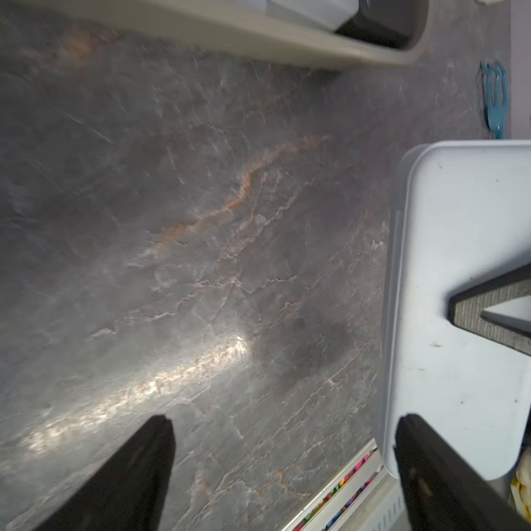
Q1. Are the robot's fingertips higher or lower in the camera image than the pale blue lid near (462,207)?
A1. Lower.

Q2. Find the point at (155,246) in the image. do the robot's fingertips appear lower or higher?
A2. Lower.

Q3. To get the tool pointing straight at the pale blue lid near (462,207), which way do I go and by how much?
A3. Right by 88 mm; up by 45 mm.

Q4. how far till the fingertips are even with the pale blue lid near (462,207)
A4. Around 76 mm.

